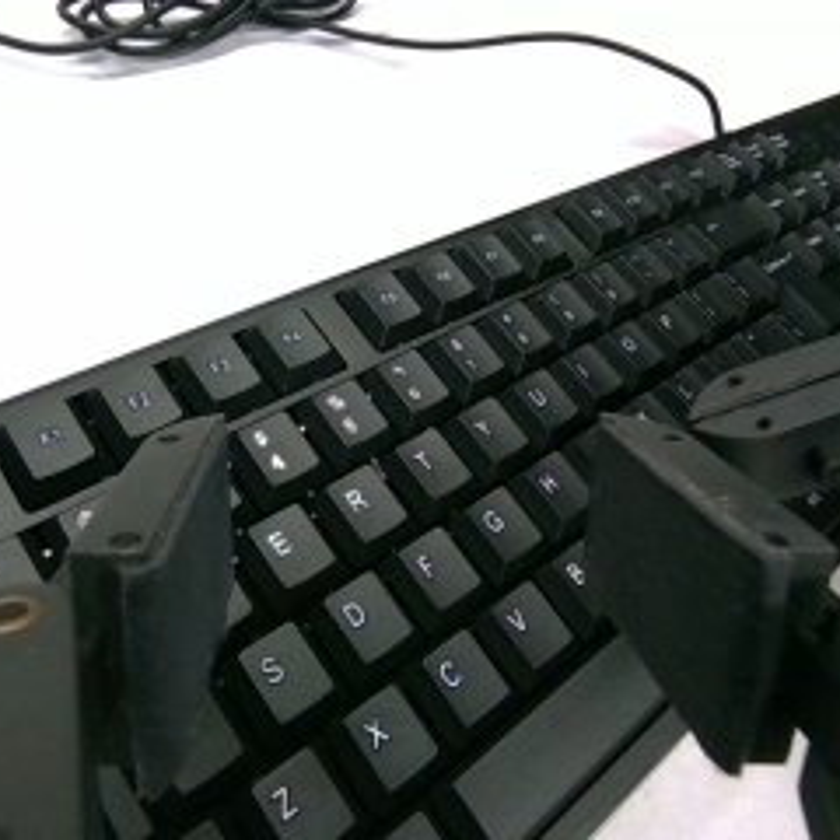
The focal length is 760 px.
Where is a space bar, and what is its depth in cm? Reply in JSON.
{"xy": [544, 761], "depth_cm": 13.9}
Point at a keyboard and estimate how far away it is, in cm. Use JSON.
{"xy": [435, 708], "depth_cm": 13.9}
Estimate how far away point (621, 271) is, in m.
0.222
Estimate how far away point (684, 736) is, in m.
0.168
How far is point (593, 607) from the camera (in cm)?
15.7
